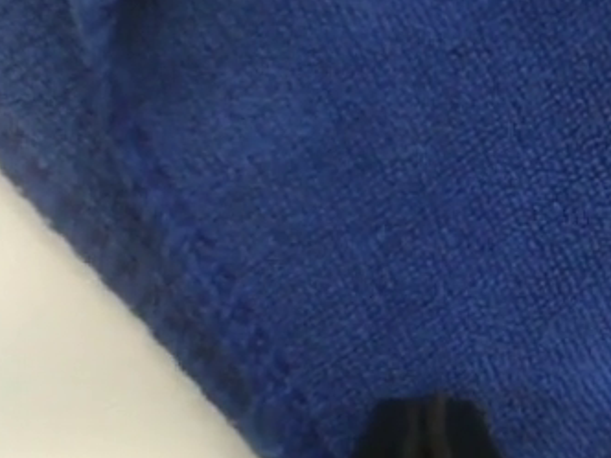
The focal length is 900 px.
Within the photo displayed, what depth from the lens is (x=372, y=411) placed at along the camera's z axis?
11.9 cm

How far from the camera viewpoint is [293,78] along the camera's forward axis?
11.7 cm

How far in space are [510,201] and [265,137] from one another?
3.3 cm

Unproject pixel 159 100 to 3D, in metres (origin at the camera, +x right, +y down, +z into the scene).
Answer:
(-0.018, -0.016, 0.116)

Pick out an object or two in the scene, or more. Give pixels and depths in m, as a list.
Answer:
- cloth (527, 140): 0.118 m

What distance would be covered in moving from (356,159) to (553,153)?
0.026 m

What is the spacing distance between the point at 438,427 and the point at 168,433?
3.6 cm

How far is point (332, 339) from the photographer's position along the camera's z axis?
11.8 cm

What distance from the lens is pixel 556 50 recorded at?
117mm

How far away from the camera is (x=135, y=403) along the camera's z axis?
0.391 feet

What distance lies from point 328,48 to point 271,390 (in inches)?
1.75

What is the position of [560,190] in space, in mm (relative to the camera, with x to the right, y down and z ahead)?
(34, -5, 118)

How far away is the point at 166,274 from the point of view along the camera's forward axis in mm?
116

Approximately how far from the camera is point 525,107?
0.118 meters

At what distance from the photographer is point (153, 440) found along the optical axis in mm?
120
